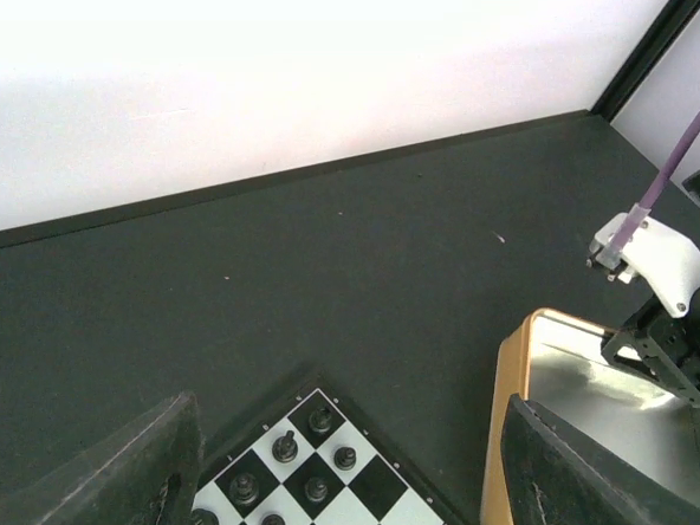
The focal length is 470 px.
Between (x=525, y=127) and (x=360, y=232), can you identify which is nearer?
(x=360, y=232)

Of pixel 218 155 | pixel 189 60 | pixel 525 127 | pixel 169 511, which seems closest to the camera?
pixel 169 511

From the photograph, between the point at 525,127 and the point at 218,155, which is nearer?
the point at 218,155

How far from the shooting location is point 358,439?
1.102 ft

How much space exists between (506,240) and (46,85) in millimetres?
436

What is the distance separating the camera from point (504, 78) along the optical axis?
57.1 centimetres

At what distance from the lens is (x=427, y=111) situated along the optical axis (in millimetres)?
555

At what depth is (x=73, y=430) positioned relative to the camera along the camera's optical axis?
320mm

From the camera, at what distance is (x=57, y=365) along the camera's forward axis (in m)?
0.343

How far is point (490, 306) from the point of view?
44.5 centimetres

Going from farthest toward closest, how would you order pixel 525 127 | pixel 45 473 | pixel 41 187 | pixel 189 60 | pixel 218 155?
pixel 525 127
pixel 218 155
pixel 41 187
pixel 189 60
pixel 45 473

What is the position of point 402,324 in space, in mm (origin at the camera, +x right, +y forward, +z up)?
(47, 416, -56)

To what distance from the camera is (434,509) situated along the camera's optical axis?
1.042 ft

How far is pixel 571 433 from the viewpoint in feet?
0.241

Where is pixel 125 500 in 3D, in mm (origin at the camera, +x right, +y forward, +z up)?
(-32, 66, -34)

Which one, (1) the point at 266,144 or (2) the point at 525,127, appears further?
(2) the point at 525,127

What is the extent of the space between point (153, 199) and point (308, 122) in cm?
17.4

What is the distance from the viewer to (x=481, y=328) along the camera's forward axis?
42.8 cm

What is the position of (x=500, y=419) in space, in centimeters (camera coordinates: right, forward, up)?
(11.6, 35.6, -12.1)

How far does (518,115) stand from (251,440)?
55.7cm

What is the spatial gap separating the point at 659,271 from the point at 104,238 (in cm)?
44.7

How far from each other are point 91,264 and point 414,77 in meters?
0.369

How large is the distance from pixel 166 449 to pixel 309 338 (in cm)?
31.6
